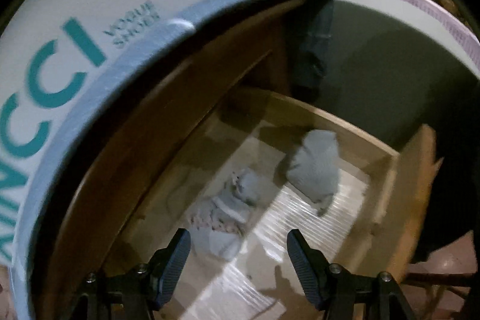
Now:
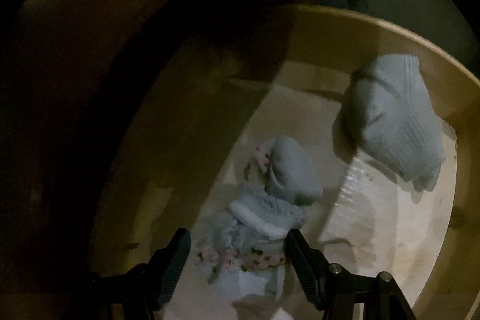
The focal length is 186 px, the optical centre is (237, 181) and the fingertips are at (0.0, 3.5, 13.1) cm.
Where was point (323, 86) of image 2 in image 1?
[279, 142]
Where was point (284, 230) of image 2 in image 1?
[236, 214]
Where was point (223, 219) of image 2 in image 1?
[207, 204]
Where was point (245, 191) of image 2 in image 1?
[221, 193]
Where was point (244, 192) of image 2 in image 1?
[221, 193]
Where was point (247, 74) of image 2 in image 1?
[237, 126]
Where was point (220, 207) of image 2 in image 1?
[205, 198]
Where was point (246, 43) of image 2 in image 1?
[241, 105]
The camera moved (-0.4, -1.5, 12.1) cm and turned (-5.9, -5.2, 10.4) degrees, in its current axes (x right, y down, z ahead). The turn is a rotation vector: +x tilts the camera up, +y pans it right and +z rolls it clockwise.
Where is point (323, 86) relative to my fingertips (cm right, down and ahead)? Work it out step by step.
Match in image 1: (279, 142)
Lens distortion: too large to triangulate
Depth: about 13.6 cm
Right of the camera: about 7.6 cm
Down from the camera: about -8.4 cm
Offset = (right, down, depth) - fingertips = (7.6, -8.4, 13.6) - (0.0, 3.5, 13.1) = (7.6, -11.9, 0.5) cm
Would the fingertips close on that exact spot? no
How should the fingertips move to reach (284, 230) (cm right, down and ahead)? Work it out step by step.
Match in image 1: (236, 214)
Lens distortion: small
With the camera's turn undone = (236, 214) rotated by (5.9, 5.2, -10.4) degrees = (257, 193)
Disparity in y = 193 - 230 = -37 px
Pixels from centre = 193 - 181 = 12 px
Depth = (focal length * move down - pixels from centre * move ahead) / disparity = (186 * (-1.5) - 12 * 12.1) / (-37) = (-279 - 145.2) / (-37) = -424.2 / (-37) = 11.5 cm
Right of the camera: about 3.0 cm
Down from the camera: about 3.2 cm
Offset = (right, down, depth) - fingertips = (3.0, 3.2, 11.5) - (0.0, 3.5, 13.1) = (3.0, -0.3, -1.6) cm
Would the fingertips close on that exact spot? maybe
